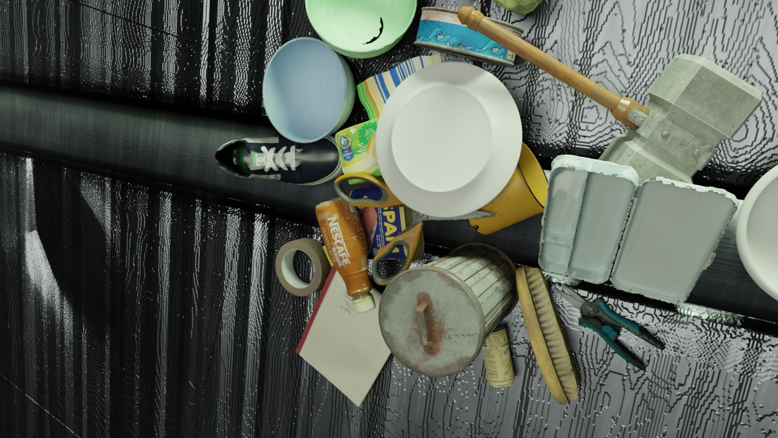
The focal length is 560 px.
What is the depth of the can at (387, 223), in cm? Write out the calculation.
Edge pixels: (372, 186), (372, 257)
Actual size across the view ≈ 10.6 cm
Apparent size = 257 - 186 = 71 px
Distance = focal length × actual size / apparent size = 560 × 10.6 / 71 = 83.6 cm
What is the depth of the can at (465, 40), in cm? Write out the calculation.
Edge pixels: (417, 31), (514, 54)
Actual size across the view ≈ 12.6 cm
Apparent size = √((514 - 417)² + (54 - 31)²) = 100 px
Distance = focal length × actual size / apparent size = 560 × 12.6 / 100 = 70.6 cm
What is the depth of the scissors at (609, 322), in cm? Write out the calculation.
Edge pixels: (556, 285), (664, 348)
Actual size across the view ≈ 16.3 cm
Apparent size = √((664 - 556)² + (348 - 285)²) = 125 px
Distance = focal length × actual size / apparent size = 560 × 16.3 / 125 = 73.0 cm
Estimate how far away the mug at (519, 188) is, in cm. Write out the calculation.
Edge pixels: (535, 156), (481, 234)
Actual size across the view ≈ 12.2 cm
Apparent size = √((535 - 481)² + (234 - 156)²) = 95 px
Distance = focal length × actual size / apparent size = 560 × 12.2 / 95 = 71.9 cm
